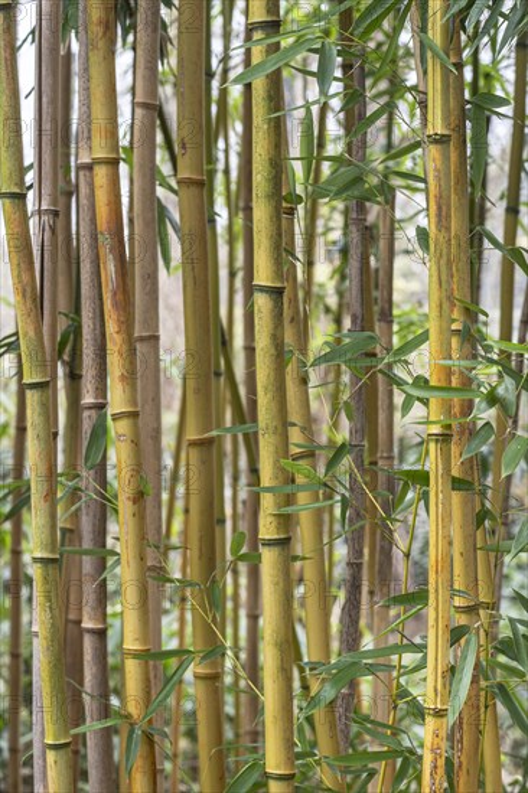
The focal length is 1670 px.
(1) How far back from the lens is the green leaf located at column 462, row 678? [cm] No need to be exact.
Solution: 241 centimetres, roughly.
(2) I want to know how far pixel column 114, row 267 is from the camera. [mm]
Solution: The camera is 2692 millimetres from pixel column 114, row 267.
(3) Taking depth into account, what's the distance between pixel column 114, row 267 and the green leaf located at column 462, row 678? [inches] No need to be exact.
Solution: The distance is about 34 inches.
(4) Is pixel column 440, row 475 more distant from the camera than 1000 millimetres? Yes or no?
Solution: yes
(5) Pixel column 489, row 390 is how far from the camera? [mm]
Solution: It's 2400 millimetres away.
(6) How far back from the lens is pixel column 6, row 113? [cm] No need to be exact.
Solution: Roughly 263 centimetres from the viewpoint.
